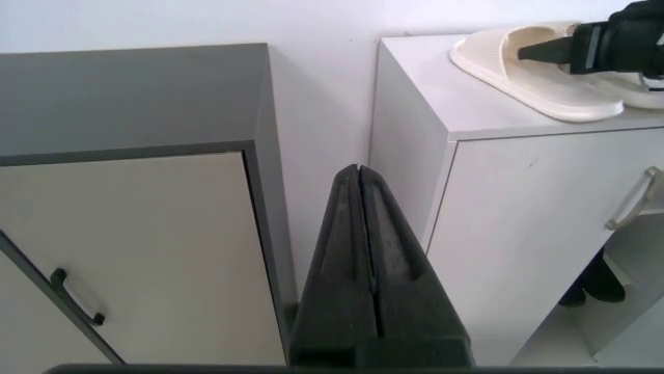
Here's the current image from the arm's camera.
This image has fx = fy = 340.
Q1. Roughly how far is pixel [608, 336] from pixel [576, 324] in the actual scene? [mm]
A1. The distance is about 76 mm.

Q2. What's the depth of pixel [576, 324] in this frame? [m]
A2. Approximately 0.626 m.

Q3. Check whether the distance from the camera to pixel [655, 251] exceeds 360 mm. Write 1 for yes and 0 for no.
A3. 1

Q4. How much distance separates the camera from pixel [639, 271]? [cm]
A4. Depth: 49.0 cm.

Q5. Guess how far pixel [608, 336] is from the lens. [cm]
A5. 55.1 cm, roughly.

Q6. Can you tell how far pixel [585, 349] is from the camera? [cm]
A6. About 60.3 cm from the camera.

